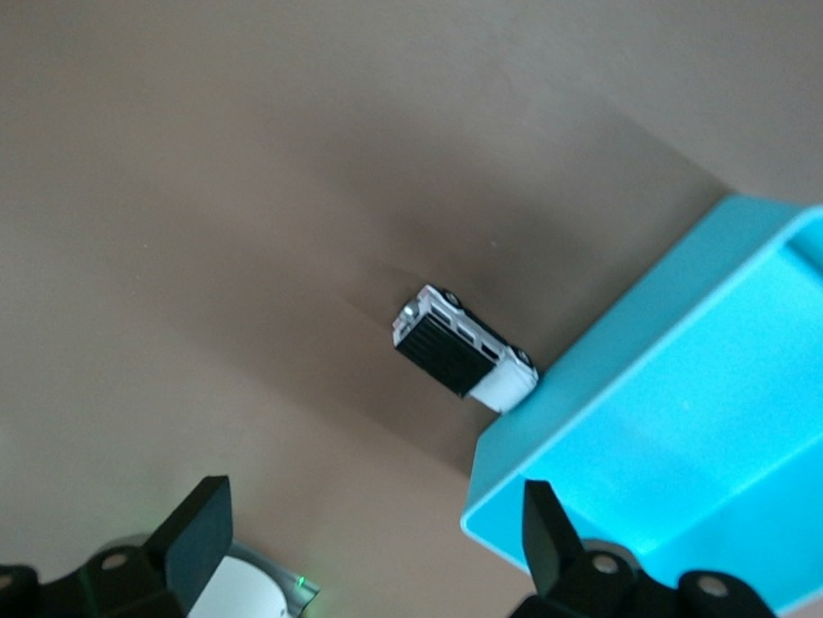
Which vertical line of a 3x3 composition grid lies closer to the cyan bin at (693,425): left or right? Right
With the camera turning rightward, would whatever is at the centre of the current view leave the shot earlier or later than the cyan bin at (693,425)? Earlier
